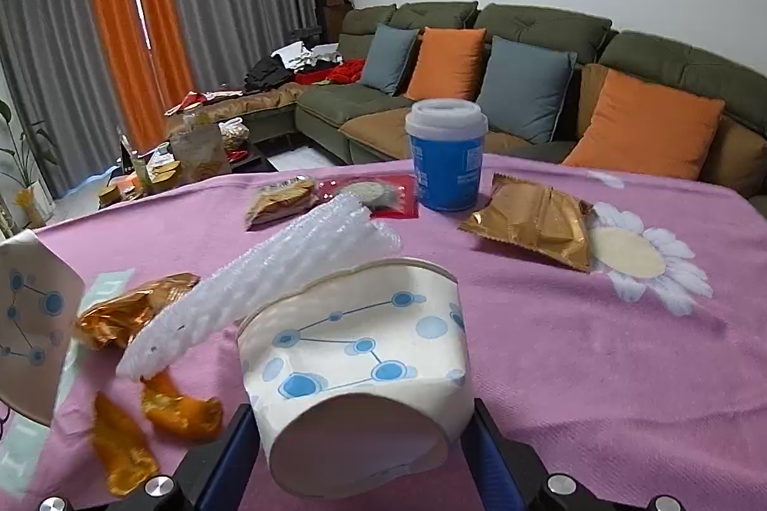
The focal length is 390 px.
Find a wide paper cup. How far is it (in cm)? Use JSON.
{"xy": [355, 363], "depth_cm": 10.1}
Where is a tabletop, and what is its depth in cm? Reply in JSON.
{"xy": [640, 412], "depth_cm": 14.1}
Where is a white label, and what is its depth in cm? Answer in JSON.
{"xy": [472, 162], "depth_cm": 25.3}
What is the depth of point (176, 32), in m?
2.495
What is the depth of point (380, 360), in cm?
10.1
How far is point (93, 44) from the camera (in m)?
2.200
